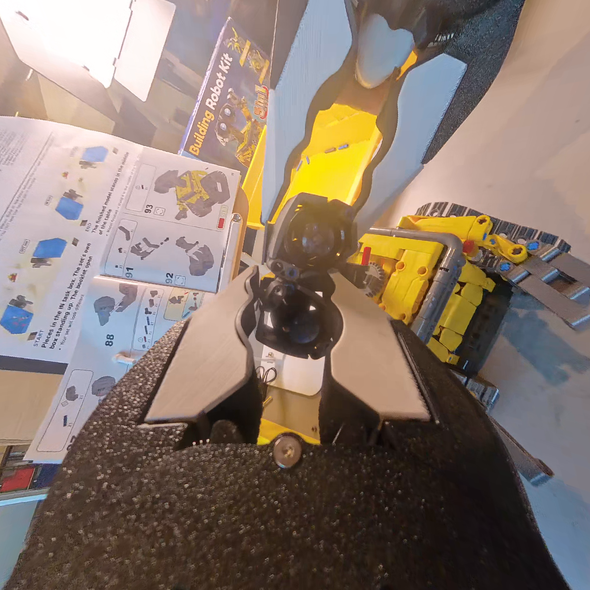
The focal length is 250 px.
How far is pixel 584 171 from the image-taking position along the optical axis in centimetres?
19.9

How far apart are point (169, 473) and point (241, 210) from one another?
0.337 metres

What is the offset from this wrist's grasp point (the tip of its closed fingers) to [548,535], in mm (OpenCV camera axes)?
(169, 175, 12)

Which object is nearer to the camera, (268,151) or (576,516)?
(268,151)

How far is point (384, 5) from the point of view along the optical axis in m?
0.109

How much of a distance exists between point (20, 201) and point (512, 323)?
0.518 meters

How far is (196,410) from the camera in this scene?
0.064 metres

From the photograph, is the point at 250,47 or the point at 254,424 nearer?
the point at 254,424

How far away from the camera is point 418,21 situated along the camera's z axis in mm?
108

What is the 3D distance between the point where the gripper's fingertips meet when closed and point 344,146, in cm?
40.2

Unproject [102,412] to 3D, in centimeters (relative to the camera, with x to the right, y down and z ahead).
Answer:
(-4.9, 3.0, 6.3)

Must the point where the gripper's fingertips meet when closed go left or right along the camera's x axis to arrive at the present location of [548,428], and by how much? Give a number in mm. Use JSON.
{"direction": "right", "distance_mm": 182}

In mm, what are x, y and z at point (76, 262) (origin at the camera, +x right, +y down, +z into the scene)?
(-243, -36, 275)

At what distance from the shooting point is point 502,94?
0.263 metres

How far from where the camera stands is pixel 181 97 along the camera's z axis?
512mm

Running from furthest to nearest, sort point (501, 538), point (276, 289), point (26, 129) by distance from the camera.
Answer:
point (26, 129)
point (276, 289)
point (501, 538)

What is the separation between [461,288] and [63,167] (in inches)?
17.40

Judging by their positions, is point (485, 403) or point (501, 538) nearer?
point (501, 538)

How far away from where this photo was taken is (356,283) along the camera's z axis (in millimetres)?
158

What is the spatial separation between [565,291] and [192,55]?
69.3 cm

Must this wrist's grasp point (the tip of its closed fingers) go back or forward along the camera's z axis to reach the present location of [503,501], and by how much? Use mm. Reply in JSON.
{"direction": "back", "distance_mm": 104}

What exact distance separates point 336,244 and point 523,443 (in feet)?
0.698

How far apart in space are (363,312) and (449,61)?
117 millimetres

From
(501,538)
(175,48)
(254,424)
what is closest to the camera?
(501,538)

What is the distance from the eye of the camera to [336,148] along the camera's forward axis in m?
0.472

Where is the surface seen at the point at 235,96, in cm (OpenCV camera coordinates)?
(-12.5, -42.0, 52.3)

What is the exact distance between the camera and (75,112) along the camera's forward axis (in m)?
0.871
